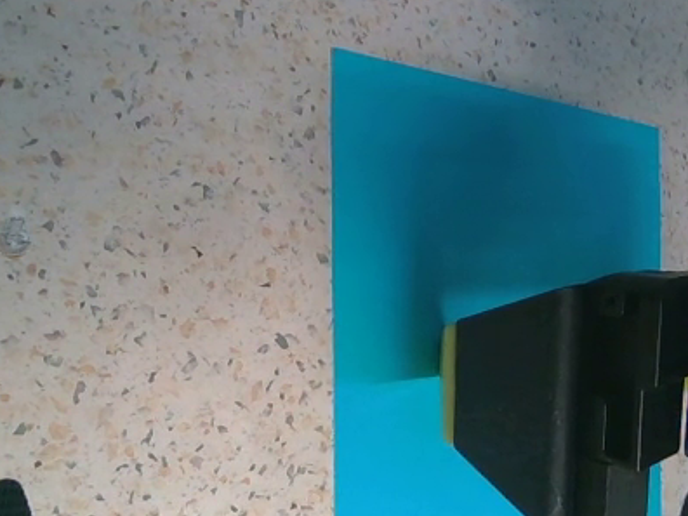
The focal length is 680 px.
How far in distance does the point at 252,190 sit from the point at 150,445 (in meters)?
0.07

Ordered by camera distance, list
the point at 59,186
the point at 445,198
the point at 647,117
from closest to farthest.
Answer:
the point at 59,186
the point at 445,198
the point at 647,117

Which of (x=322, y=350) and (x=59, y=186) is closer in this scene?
(x=59, y=186)

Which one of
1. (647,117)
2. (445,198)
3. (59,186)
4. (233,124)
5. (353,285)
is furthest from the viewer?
(647,117)

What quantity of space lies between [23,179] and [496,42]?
0.17 metres

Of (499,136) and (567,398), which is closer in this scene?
(567,398)

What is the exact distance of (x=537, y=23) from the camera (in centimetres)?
25.6

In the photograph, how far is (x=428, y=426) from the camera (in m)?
0.22

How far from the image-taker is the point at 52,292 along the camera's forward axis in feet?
0.48

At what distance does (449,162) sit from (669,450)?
111 millimetres

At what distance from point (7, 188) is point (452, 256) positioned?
0.448 feet

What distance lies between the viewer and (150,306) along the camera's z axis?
16.1 cm

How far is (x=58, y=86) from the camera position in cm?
14.9

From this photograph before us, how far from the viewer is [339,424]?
19.5 centimetres

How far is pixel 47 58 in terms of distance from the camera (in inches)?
5.81

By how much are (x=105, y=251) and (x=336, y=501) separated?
0.10 metres

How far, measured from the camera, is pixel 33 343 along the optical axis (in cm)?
14.5

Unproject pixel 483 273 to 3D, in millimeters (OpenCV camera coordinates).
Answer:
(49, 5, 235)

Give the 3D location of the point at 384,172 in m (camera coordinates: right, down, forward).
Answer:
(0.013, -0.026, 0.208)

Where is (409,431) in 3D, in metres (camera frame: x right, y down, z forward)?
(0.021, 0.055, 0.213)

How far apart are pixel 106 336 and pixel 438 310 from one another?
0.11m

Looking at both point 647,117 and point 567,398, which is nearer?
point 567,398

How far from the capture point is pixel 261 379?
0.18 metres
